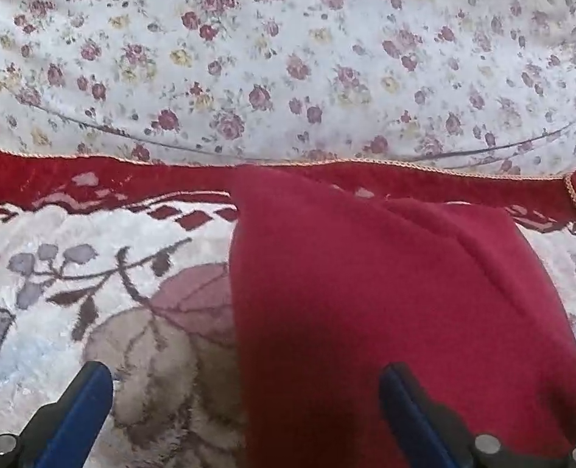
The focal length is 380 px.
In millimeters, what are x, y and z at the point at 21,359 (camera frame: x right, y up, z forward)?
(-158, -74, 173)

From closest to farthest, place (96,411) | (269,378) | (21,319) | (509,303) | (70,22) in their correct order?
(96,411) < (269,378) < (509,303) < (21,319) < (70,22)

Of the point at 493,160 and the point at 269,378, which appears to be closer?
the point at 269,378

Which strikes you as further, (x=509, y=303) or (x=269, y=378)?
(x=509, y=303)

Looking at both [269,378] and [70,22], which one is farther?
[70,22]

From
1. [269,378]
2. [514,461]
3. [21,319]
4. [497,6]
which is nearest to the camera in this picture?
[514,461]

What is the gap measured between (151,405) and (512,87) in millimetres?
613

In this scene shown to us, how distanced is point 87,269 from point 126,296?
0.045 metres

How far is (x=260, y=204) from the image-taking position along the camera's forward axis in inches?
8.48

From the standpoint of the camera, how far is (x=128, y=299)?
225mm

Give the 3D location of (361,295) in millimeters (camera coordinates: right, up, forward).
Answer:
(32, -26, 159)

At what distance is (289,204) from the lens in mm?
211

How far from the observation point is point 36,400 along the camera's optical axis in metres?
0.155

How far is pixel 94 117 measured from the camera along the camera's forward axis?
395mm

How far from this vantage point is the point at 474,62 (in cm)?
46.5

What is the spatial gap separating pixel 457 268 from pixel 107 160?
15.27 inches

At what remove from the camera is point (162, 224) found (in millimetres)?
302

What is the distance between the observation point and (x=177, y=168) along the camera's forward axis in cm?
41.2

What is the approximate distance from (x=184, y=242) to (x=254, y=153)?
0.196 meters

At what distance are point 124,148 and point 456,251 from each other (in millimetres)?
389

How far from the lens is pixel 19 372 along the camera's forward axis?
6.53 inches

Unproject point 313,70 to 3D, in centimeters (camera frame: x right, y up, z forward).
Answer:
(3.5, 19.8, 42.3)

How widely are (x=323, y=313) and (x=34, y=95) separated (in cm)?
44.9
